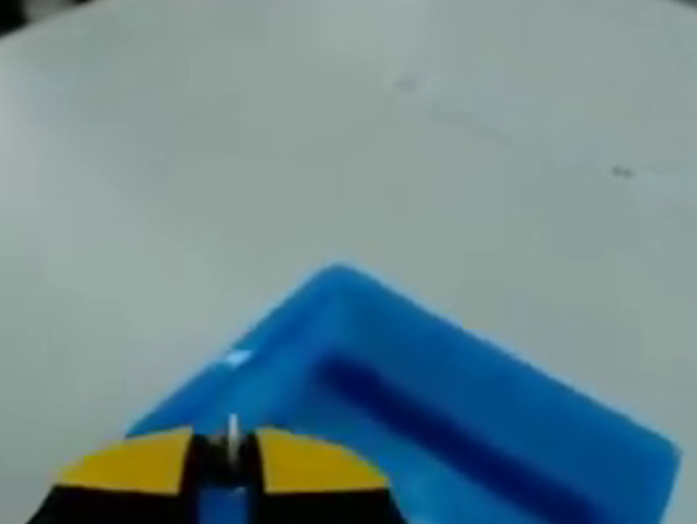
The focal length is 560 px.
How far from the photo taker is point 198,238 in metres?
0.325

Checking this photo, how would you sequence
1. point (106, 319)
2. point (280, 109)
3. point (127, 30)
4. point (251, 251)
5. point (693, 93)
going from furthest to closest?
1. point (127, 30)
2. point (693, 93)
3. point (280, 109)
4. point (251, 251)
5. point (106, 319)

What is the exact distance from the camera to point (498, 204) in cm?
35.7

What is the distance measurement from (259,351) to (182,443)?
4.61 inches

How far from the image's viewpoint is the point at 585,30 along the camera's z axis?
0.588 metres

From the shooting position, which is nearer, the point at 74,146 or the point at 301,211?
the point at 301,211

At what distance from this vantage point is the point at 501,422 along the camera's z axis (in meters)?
0.220

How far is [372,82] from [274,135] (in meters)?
0.117

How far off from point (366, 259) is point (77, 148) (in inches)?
9.60

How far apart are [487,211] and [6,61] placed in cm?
53.2

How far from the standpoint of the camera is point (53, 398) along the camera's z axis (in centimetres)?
23.8

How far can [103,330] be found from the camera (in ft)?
0.887

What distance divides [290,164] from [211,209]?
68 mm

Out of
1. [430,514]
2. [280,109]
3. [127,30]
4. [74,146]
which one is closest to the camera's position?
[430,514]

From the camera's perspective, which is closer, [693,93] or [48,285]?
[48,285]

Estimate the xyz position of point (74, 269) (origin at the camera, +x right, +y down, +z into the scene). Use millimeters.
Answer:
(-158, 9, 298)

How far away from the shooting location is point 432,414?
240 millimetres

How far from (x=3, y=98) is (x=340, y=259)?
384mm

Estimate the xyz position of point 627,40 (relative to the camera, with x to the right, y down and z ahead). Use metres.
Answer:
(0.347, -0.237, 0.572)

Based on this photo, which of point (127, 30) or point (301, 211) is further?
point (127, 30)

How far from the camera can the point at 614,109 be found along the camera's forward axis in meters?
0.454

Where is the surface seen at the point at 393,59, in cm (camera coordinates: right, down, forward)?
(4.8, -18.9, 50.7)

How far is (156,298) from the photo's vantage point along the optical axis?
0.290 m
